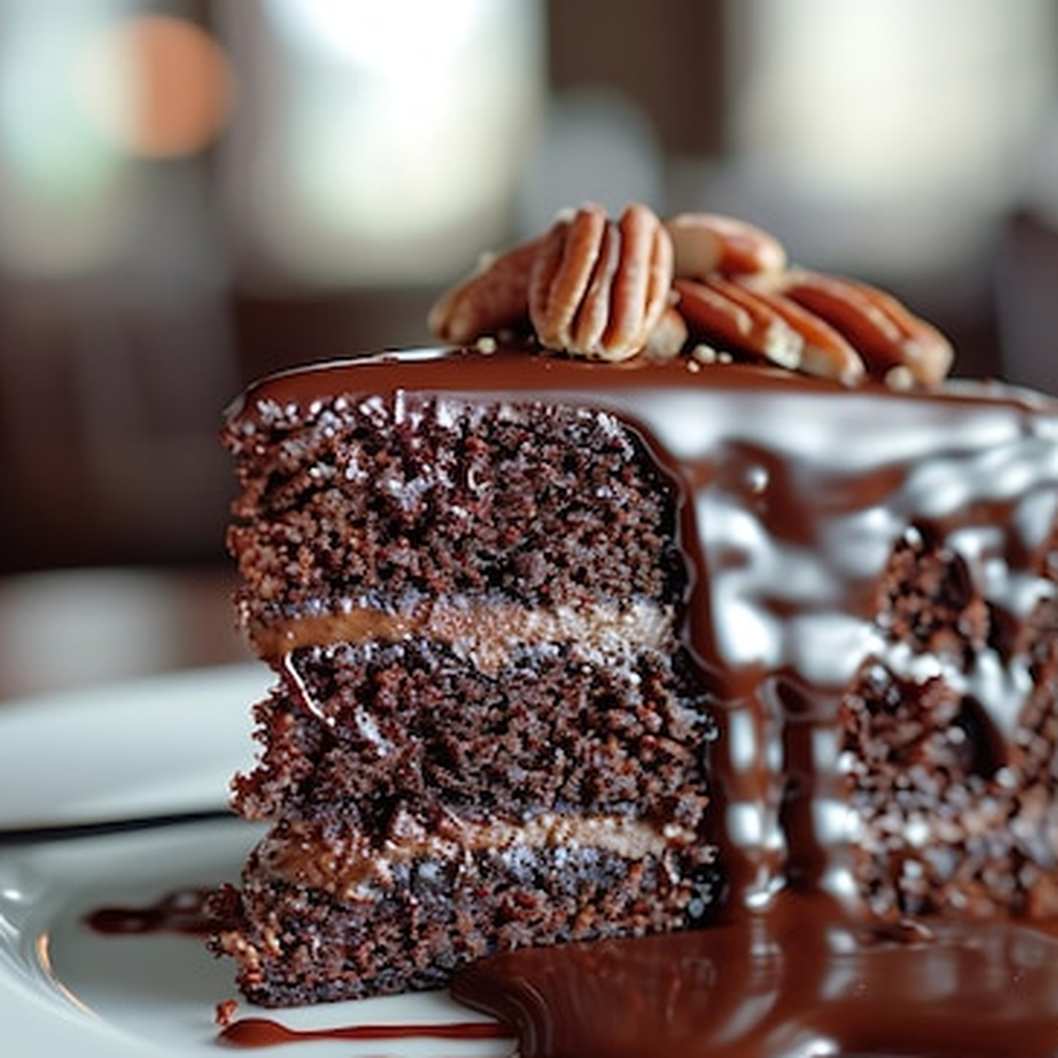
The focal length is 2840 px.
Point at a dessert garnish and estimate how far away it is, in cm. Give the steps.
Location: (690, 303)
Edge pixels: (463, 280), (940, 332)
Span in pixels = sqrt((940 - 463)^2 + (332 - 280)^2) = 480 px
True span ≈ 5.9 cm
Depth = focal length * true span / span in pixels = 2840 * 5.9 / 480 = 34.9 cm
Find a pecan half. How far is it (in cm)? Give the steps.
Location: (873, 326)
Edge pixels: (789, 274), (946, 373)
Span in pixels = sqrt((946 - 789)^2 + (373 - 274)^2) = 186 px
True span ≈ 2.3 cm
Depth = focal length * true span / span in pixels = 2840 * 2.3 / 186 = 35.1 cm
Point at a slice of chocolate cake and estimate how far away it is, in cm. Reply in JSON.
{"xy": [658, 617], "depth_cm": 33.7}
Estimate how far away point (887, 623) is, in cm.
35.1
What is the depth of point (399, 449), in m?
0.327
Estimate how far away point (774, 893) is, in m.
0.343
